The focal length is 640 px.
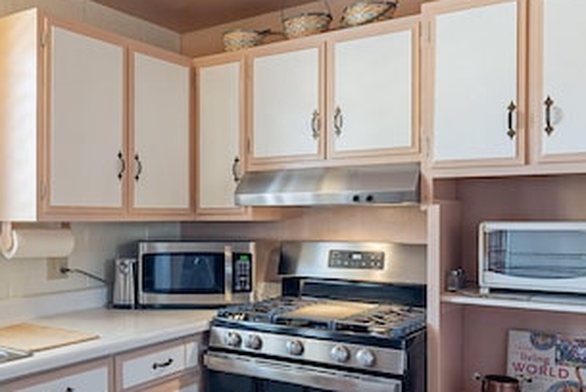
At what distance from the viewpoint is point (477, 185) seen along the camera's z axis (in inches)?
107

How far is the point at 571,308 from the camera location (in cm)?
220

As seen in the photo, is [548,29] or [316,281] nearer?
[548,29]

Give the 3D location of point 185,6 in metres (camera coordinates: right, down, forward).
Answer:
(-0.53, -0.92, 3.08)

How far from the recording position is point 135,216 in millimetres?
2673

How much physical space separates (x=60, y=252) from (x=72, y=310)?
34 centimetres

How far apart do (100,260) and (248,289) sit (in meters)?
0.71

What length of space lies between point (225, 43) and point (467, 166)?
1.28 metres

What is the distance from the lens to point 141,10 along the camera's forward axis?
3.09 m

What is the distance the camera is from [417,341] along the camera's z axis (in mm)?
2327

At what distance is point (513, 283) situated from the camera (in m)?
2.32

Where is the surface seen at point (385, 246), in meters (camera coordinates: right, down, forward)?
(0.38, 0.22, 2.83)

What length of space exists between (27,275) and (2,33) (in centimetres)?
99

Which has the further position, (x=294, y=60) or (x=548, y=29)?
(x=294, y=60)

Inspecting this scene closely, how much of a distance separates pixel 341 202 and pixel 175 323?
808mm

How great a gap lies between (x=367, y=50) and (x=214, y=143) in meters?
0.81

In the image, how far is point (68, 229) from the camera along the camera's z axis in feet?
8.56

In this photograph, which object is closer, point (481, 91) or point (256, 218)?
point (481, 91)

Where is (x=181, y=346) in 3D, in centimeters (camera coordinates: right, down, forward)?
(-44, 59, 242)

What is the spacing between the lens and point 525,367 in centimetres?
260

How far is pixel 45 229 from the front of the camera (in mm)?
2483
